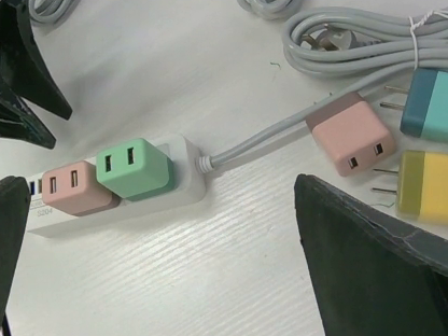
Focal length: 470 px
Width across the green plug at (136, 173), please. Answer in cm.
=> 5.3 cm
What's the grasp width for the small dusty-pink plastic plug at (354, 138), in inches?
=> 1.6 in
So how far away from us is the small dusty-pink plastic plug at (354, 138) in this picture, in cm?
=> 30.6 cm
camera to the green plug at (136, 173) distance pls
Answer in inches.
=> 12.2 in
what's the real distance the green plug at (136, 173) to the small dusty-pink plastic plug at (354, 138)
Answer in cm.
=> 14.6 cm
